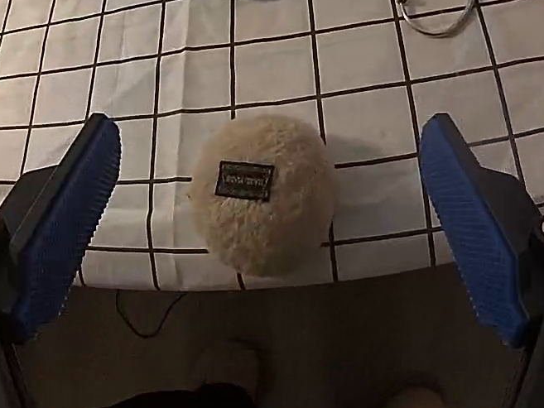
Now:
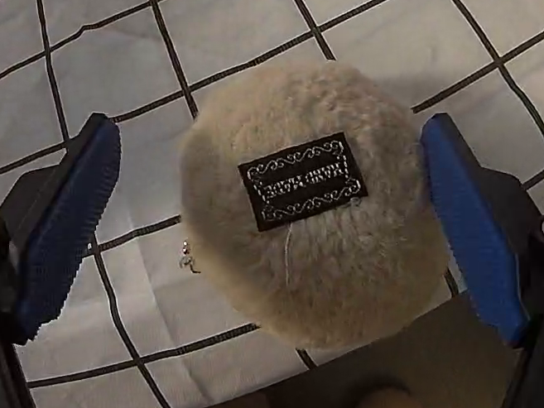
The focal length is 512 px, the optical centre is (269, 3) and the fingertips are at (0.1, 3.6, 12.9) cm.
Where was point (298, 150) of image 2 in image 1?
[249, 165]
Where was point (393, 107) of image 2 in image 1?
[313, 162]
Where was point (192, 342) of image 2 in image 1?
[183, 248]
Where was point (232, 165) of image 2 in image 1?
[218, 159]
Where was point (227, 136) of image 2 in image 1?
[223, 144]
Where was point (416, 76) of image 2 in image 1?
[364, 143]
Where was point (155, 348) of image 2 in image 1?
[163, 245]
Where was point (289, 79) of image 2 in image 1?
[268, 126]
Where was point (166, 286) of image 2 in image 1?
[179, 213]
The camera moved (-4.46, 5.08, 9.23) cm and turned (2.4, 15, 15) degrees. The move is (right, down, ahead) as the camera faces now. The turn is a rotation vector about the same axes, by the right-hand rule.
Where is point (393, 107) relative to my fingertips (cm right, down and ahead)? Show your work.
Match in image 1: (313, 162)
Lens distortion: small
Corrected for the turn = (313, 162) rotated by (-2.4, -15, -15) degrees = (223, 186)
Parallax in x = 223 - 393 = -170 px
Pixels from centre = 223 - 269 = -46 px
Depth = (focal length × move right - pixels from centre × move ahead) / parallax = (512 × (-4.46) - (-46) × 9.23) / (-170) = (-2283.52 - (-424.58)) / (-170) = -1858.94 / (-170) = 10.9 cm
Right of the camera = (x - centre x) × depth / focal length = (393 - 269) × 10.9 / 512 = 2.6 cm
Down from the camera = (y - centre y) × depth / focal length = (107 - 3) × 10.9 / 512 = 2.2 cm
From the fingertips = (right, down, depth) - fingertips = (2.6, 2.2, 10.9) - (0.1, 3.6, 12.9) = (2.5, -1.4, -2.0) cm
Between the fingers? no
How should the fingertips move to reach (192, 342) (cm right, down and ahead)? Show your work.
Match in image 1: (183, 248)
Lens distortion: too large to triangulate
Estimated depth ≈ 12.2 cm
Right of the camera ≈ -2.2 cm
Down from the camera ≈ 9.7 cm
From the fingertips = (right, down, depth) - fingertips = (-2.2, 9.7, 12.2) - (0.1, 3.6, 12.9) = (-2.3, 6.1, -0.7) cm
Between the fingers? no
